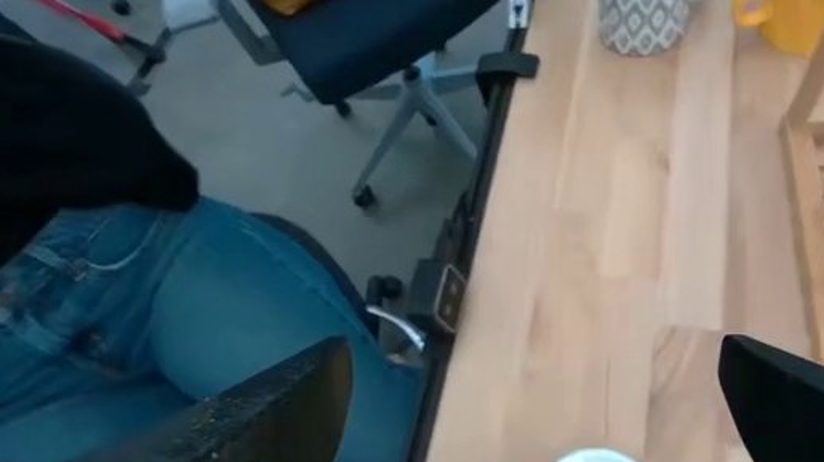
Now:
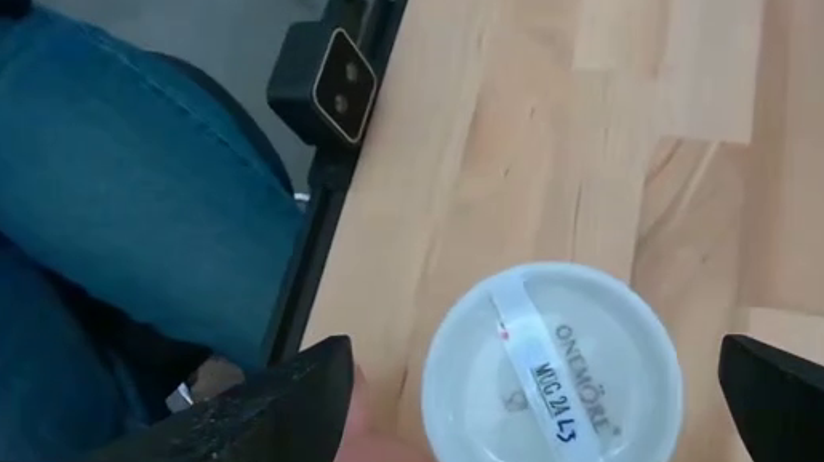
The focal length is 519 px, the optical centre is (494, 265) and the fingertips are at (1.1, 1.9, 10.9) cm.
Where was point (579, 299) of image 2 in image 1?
out of view
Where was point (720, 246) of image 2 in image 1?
[706, 403]
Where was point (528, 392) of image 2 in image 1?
out of view
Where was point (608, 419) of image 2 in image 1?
out of view
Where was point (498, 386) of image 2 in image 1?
out of view
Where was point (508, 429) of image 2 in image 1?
out of view
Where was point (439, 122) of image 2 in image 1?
[509, 312]
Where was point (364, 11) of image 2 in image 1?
[455, 235]
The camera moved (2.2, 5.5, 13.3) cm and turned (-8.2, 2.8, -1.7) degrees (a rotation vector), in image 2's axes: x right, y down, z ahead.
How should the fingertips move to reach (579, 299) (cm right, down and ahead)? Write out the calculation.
Same point in image 1: out of view, so can't triangulate
Depth ≈ 12.9 cm
Right of the camera = (x − centre x) × depth ÷ focal length = (579 − 494) × 12.9 ÷ 519 = 2.1 cm
Down from the camera = (y − centre y) × depth ÷ focal length = (299 − 265) × 12.9 ÷ 519 = 0.8 cm
Offset = (right, down, depth) − fingertips = (2.1, 0.8, 12.9) − (1.1, 1.9, 10.9) = (1.0, -1.1, 2.0) cm
Between the fingers? no
